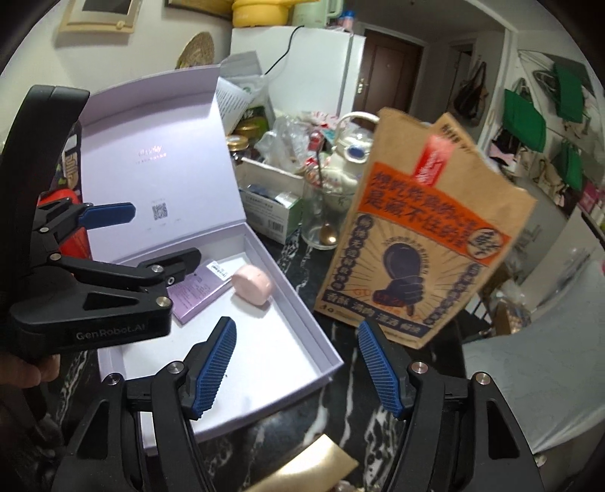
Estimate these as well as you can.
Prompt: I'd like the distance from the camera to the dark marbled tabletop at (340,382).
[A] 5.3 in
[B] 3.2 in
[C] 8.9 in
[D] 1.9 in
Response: C

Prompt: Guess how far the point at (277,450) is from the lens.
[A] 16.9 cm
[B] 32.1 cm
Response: A

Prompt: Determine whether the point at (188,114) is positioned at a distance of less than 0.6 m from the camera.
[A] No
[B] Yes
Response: B

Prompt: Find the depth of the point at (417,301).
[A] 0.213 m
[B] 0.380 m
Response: A

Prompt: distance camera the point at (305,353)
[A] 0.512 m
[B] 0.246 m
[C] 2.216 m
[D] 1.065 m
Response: B

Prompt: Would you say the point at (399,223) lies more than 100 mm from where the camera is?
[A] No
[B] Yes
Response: B

